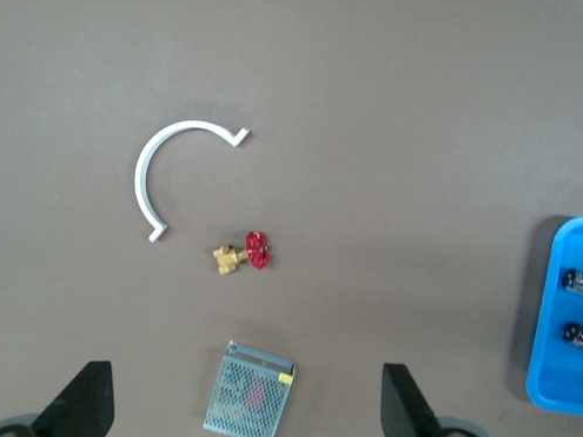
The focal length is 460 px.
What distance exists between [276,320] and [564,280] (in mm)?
396

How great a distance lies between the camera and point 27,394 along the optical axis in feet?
2.185

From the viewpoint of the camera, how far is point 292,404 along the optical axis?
2.164 feet

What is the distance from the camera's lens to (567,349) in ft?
2.104

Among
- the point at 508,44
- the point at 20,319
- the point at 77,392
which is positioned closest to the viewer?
the point at 77,392

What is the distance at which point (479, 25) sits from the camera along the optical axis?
0.601 m

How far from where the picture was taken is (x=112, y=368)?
66.0 centimetres

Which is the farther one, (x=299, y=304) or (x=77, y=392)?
(x=299, y=304)

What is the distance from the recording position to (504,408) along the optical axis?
2.145ft

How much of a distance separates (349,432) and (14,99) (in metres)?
0.672

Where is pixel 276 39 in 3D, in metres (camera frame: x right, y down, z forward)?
(-0.021, -0.240, 0.608)

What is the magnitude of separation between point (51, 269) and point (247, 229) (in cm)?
29.3

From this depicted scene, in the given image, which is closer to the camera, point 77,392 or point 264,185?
point 77,392

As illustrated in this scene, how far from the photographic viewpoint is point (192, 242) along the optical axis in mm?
639

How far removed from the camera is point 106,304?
650 mm

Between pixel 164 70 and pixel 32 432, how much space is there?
0.579 m

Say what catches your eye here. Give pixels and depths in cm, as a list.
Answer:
- table (390,140): 61.9 cm

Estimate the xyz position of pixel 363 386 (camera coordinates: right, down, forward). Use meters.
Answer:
(0.102, 0.240, 0.655)
